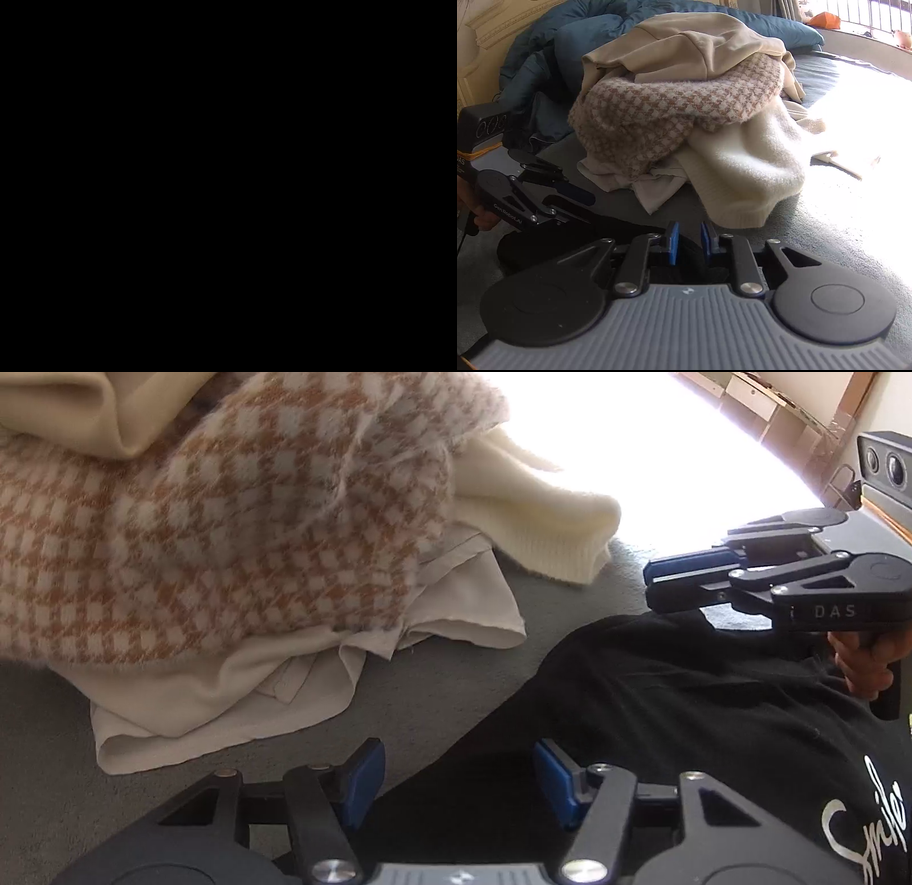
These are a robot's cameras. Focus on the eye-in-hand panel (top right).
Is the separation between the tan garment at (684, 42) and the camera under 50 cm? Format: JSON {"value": true}
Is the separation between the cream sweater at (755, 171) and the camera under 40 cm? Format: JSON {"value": true}
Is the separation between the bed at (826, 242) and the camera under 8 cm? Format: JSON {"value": false}
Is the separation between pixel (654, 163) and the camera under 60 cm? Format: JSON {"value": true}
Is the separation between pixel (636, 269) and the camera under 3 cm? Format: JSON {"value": false}
